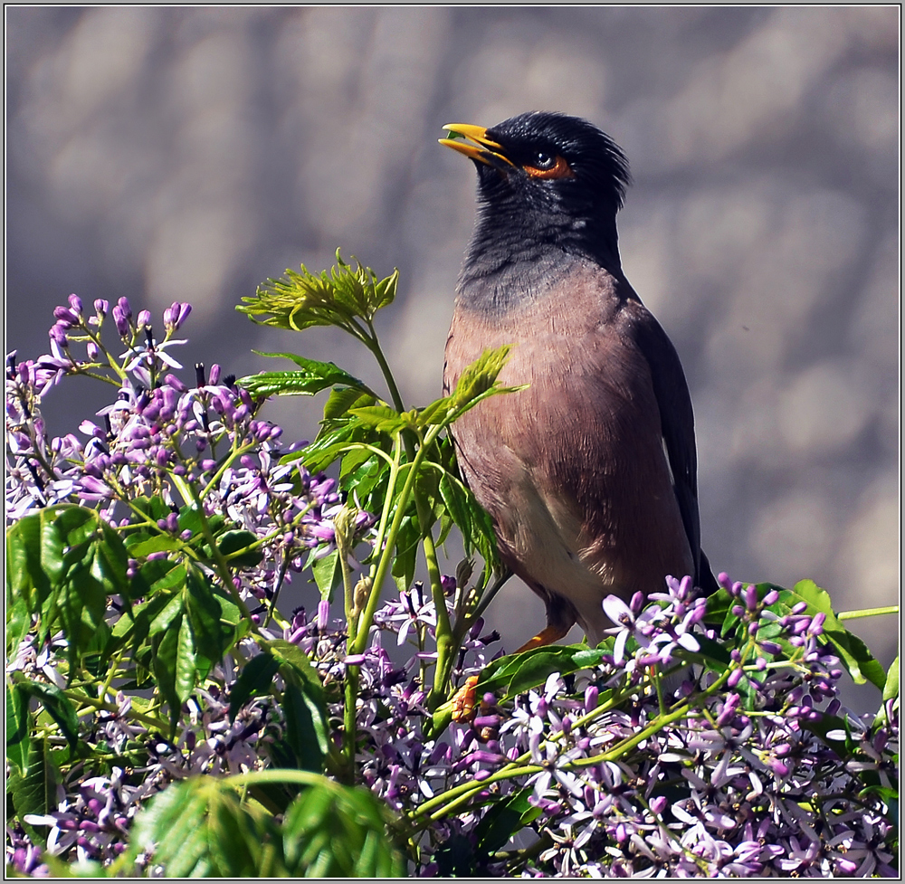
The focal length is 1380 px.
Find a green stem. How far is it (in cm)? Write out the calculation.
Position in the image: (390, 545)
Edges: (354, 653), (432, 427)
Span in the image = √((432 − 354)² + (653 − 427)²) = 239 px
True span ≈ 6.8 cm
Depth = focal length × true span ÷ span in the image = 1380 × 6.8 ÷ 239 = 39.3 cm
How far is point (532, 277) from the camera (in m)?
0.558
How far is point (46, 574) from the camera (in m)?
0.358
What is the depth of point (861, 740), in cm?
39.9
